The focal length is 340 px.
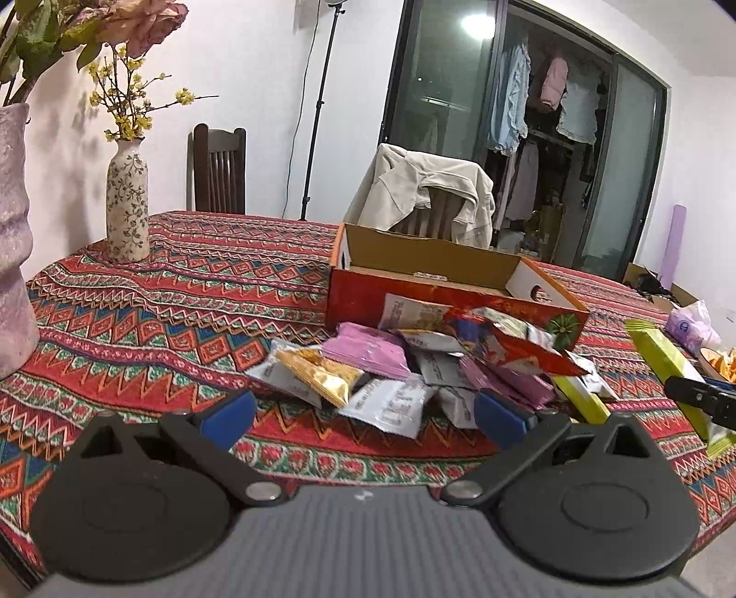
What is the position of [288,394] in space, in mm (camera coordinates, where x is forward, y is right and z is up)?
(269, -63, -71)

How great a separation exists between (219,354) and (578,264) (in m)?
2.90

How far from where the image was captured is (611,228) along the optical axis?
88.68 inches

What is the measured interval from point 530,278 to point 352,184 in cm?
160.8

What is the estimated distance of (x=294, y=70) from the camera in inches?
58.47

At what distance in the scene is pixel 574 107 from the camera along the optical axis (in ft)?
7.67

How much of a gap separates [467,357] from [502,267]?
0.35 m

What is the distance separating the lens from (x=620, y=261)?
2360mm

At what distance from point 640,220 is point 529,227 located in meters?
1.68

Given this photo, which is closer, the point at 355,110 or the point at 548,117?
the point at 355,110

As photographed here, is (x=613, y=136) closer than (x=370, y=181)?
No

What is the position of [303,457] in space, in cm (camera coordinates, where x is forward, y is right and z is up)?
(20.7, -4.0, -9.8)

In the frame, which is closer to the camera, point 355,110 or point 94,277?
point 94,277

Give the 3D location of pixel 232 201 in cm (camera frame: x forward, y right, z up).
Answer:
(112.7, -47.4, 37.4)

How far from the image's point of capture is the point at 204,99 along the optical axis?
2.559ft

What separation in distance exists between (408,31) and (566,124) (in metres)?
1.79

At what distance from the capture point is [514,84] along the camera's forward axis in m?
2.15

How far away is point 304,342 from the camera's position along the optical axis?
34.4cm

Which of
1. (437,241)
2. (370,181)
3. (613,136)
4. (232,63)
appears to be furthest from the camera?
(613,136)

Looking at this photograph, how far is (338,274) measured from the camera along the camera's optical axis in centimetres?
34.8

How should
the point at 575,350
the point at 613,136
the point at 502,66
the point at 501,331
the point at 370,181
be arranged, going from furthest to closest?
the point at 502,66
the point at 613,136
the point at 370,181
the point at 575,350
the point at 501,331

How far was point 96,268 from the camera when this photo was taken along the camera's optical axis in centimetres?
38.1

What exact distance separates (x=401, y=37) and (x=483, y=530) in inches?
91.55
